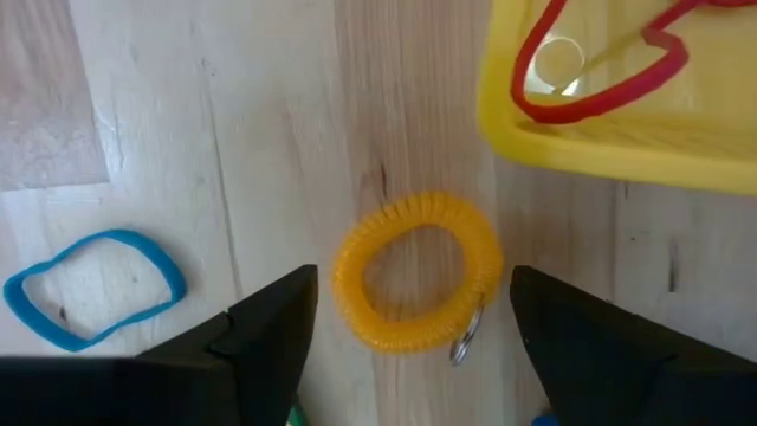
Input: Poking the yellow tray near (707, 107) so it moves away from the image's vertical centre line: right or left side?
Output: Left
Input: If you stood in front of the camera facing into its lens, which hand would be on the side of the yellow tray near (707, 107): left or right?
Output: Left
